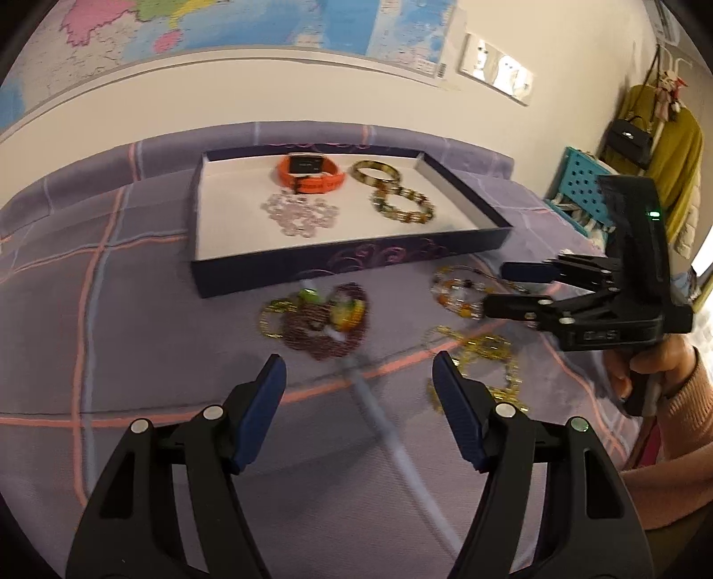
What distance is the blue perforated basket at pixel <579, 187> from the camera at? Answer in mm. roughly 638 millimeters
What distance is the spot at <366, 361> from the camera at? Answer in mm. roughly 154 millimeters
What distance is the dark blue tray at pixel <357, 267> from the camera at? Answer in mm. roughly 200 millimeters
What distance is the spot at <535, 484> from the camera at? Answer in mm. roughly 108 millimeters
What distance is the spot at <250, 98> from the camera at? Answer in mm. roughly 278 millimeters
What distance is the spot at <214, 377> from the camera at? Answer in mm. roughly 126 millimeters
